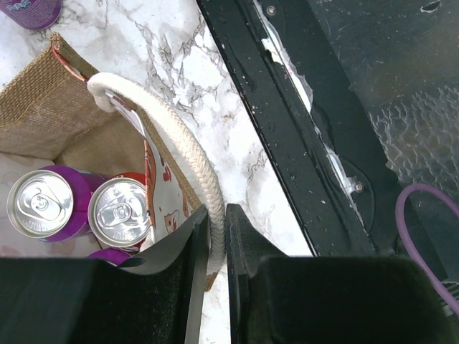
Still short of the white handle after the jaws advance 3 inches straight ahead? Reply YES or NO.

NO

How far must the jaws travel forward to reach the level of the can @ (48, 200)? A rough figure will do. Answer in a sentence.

Along where the gripper points, the separation between its tips and the can @ (48, 200) is 2 inches.

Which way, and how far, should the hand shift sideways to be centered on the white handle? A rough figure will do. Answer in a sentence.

The lateral move that lines the hand up with the white handle is 1 inch to the left.

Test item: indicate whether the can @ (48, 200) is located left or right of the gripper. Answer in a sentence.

The can @ (48, 200) lies to the gripper's left.

